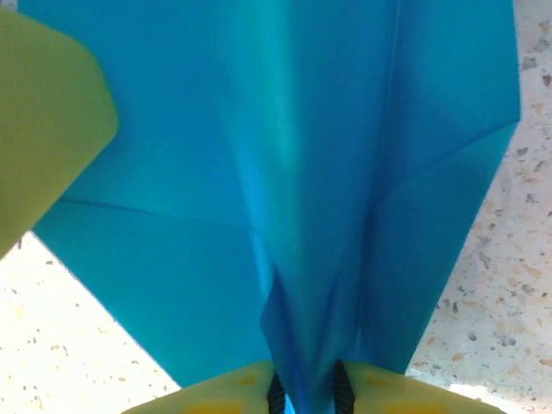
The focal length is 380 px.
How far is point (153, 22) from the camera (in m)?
0.101
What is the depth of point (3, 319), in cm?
13.4
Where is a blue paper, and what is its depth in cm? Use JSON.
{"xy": [279, 202], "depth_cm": 10.0}
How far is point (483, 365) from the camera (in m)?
0.102
